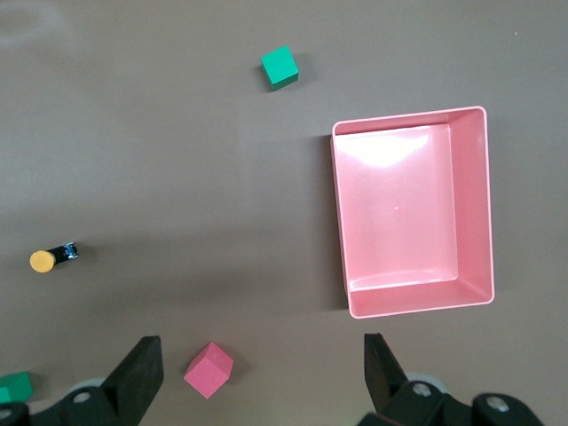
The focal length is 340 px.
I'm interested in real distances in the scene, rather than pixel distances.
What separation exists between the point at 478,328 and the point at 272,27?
695mm

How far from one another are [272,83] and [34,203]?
0.500 m

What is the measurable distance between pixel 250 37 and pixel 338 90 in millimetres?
183

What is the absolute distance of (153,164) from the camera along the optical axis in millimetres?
636

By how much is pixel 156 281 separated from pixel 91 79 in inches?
15.41

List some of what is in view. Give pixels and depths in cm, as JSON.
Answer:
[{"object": "pink tray", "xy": [475, 200], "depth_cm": 58.6}]

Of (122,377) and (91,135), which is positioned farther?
(91,135)

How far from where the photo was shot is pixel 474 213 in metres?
0.592

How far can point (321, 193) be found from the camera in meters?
0.643

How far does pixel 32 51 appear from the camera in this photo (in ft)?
2.000

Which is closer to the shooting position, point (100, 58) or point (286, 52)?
point (286, 52)

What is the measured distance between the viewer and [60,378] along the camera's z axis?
0.687 meters

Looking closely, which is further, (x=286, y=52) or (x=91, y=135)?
(x=91, y=135)

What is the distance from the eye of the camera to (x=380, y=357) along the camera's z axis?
0.410ft

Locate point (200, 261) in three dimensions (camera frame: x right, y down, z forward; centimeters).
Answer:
(-16.5, 9.0, 65.9)

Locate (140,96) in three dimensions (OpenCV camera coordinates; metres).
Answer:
(-0.264, -0.215, 0.620)

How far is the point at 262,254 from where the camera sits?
2.156 feet

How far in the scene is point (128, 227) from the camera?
2.133 ft
